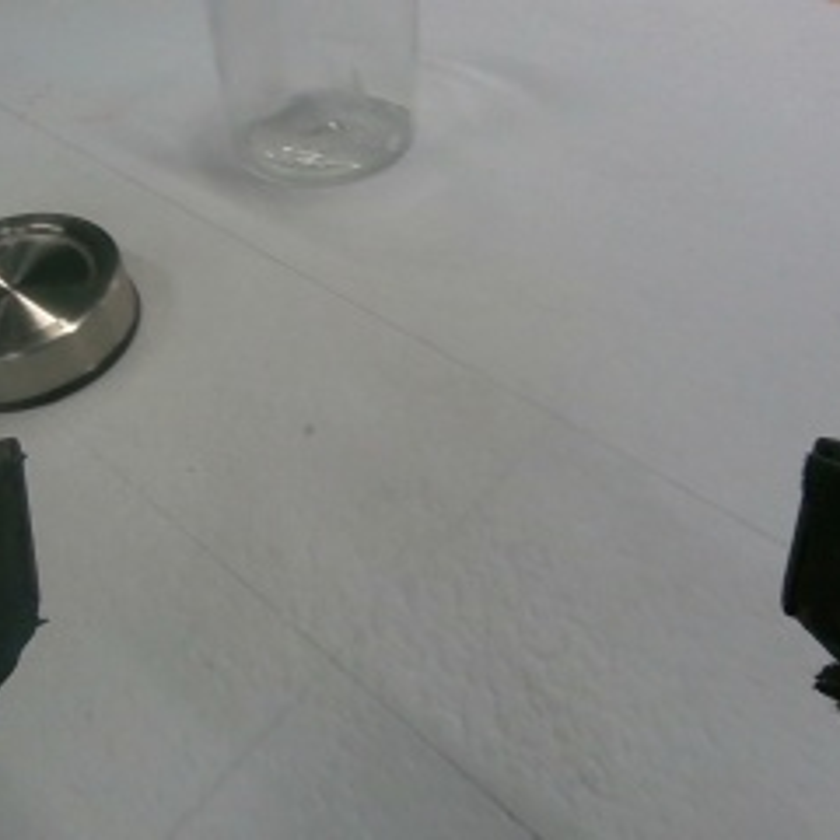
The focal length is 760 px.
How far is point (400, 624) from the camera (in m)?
0.18
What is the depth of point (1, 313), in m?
0.23
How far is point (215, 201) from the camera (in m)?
0.29
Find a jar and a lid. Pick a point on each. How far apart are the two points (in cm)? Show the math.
Jar: pixel (313, 85), depth ≈ 27.1 cm
Lid: pixel (15, 306), depth ≈ 22.9 cm
Difference in the image plane ≈ 12.3 cm
Depth difference = 27.1 - 22.9 = 4.2 cm
Total distance = √(difference in the image plane² + depth difference²) = √(12.3² + 4.2²) = 13.0 cm
